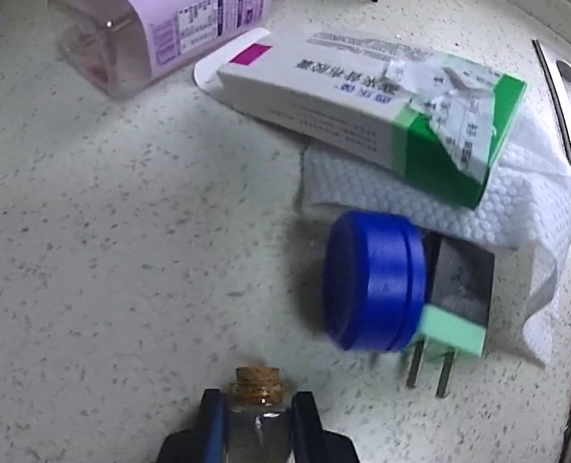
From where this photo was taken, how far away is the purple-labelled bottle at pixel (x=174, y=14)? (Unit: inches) Approximately 5.9 in.
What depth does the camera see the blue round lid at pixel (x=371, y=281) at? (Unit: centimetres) 10.7 cm, roughly.
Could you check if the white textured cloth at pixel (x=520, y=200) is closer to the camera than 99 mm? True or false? false
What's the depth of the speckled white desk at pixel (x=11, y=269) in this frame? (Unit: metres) Approximately 0.134 m.
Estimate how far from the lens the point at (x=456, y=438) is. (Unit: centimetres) 13.6 cm or so.
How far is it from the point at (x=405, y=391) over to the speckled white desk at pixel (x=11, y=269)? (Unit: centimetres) Roughly 17.6 cm.
